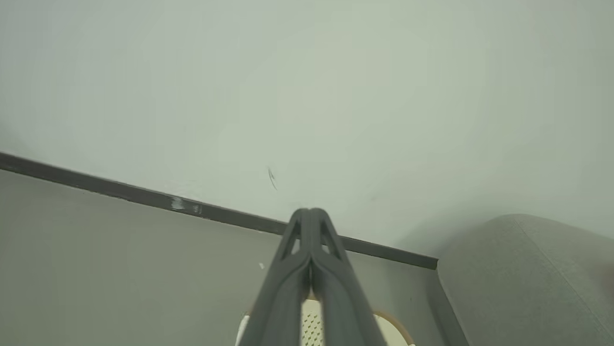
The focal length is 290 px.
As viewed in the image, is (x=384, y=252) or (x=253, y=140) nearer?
(x=253, y=140)

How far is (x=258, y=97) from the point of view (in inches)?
22.43

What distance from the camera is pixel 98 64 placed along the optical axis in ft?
1.742

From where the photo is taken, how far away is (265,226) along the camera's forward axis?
2.432ft

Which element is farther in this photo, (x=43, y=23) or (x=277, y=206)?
(x=277, y=206)

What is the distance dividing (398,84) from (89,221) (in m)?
0.668

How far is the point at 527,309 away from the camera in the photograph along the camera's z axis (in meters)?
0.478

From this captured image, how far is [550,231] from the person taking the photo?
1.781 ft

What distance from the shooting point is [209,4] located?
475 mm

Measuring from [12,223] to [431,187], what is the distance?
0.871m

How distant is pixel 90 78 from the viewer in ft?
1.793

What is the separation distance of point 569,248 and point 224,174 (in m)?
0.719

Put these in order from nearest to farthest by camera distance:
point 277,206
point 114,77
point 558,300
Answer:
point 558,300 → point 114,77 → point 277,206

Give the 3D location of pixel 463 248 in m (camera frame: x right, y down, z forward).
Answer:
(0.364, 0.176, 0.653)

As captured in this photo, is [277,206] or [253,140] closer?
[253,140]

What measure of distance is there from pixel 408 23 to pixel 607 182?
680 mm

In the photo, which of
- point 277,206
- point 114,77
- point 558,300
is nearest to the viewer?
point 558,300

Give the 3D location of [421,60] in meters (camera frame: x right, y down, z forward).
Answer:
(0.211, -0.208, 0.524)

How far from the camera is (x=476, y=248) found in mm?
621

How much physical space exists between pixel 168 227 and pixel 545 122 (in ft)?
2.789

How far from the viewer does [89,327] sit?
17.10 inches

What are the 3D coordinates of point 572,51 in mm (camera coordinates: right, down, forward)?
(500, -230, 511)

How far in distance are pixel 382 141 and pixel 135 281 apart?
0.555m
